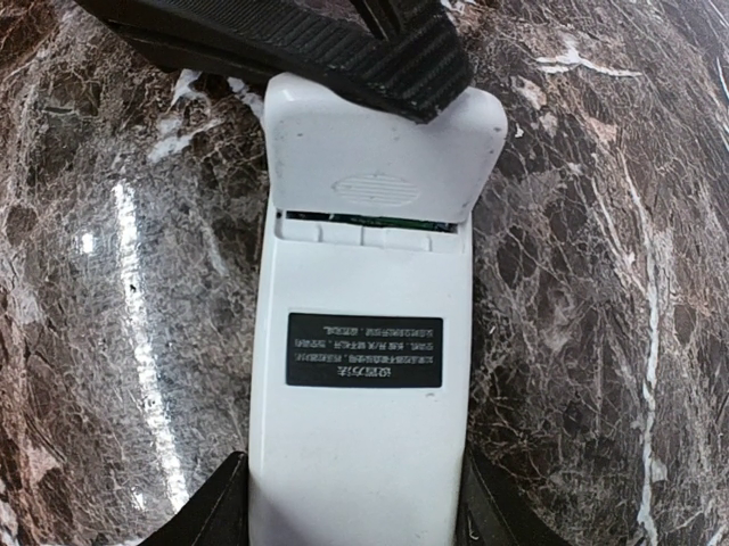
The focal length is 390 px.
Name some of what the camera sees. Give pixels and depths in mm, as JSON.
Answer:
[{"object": "white remote control", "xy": [359, 432], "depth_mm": 85}, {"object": "battery cover", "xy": [383, 148], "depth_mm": 76}]

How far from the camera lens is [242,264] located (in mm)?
110

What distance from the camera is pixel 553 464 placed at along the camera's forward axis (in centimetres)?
10.3

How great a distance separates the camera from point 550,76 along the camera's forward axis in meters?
0.135

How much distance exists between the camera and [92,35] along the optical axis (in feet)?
0.413

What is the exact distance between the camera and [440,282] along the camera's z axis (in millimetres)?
94

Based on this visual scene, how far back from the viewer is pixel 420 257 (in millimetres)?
95

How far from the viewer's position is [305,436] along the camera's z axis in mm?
84

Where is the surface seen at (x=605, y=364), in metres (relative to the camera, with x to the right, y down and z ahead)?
(0.085, 0.031, 0.111)

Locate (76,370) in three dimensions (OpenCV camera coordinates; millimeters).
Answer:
(-87, 30, 99)

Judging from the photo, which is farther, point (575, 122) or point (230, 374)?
point (575, 122)

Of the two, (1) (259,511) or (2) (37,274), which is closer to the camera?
(1) (259,511)

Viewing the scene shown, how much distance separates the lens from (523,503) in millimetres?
65

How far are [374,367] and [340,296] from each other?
1.8 centimetres

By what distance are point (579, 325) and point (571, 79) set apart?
105 mm

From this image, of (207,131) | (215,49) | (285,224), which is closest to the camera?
(215,49)

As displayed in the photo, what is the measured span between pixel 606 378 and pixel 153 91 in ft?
0.624

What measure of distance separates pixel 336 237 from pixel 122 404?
8.1cm
